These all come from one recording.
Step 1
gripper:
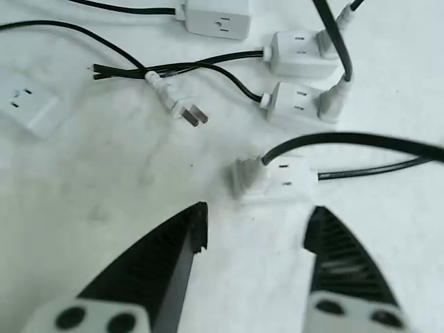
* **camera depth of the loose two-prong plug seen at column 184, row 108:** 228 mm
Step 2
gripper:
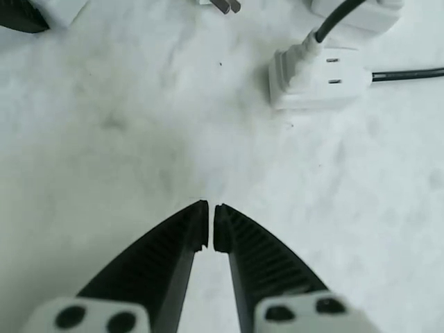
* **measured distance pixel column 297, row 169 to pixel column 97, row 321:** 133 mm
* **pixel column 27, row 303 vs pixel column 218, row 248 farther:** pixel column 27, row 303
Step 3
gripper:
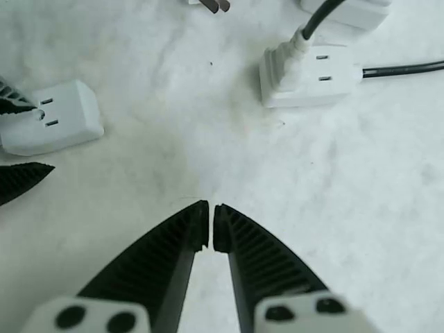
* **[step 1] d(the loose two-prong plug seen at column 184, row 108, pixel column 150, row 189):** 63 mm
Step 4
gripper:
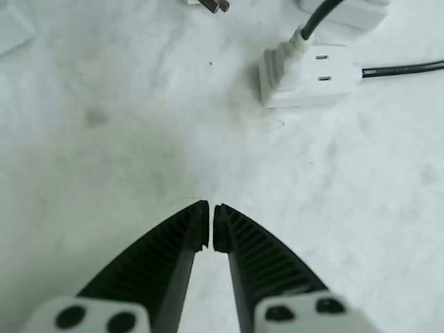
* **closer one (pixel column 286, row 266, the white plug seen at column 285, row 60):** pixel column 286, row 266
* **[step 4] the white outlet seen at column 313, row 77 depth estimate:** 174 mm
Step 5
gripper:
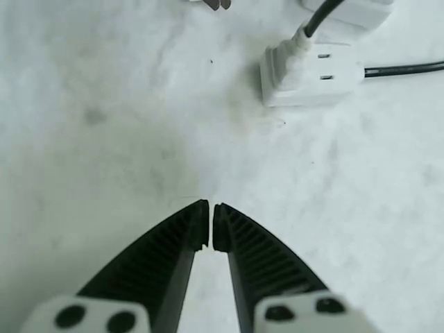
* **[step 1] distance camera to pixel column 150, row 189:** 212 mm
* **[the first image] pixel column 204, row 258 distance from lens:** 201 mm
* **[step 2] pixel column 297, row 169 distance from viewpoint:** 178 mm
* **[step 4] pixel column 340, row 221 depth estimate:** 175 mm
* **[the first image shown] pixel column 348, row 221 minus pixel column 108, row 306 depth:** 136 mm
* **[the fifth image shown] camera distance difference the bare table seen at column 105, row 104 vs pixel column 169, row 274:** 90 mm
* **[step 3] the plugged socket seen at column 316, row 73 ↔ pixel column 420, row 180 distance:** 84 mm
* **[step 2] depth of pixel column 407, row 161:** 179 mm
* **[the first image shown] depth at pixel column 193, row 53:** 243 mm
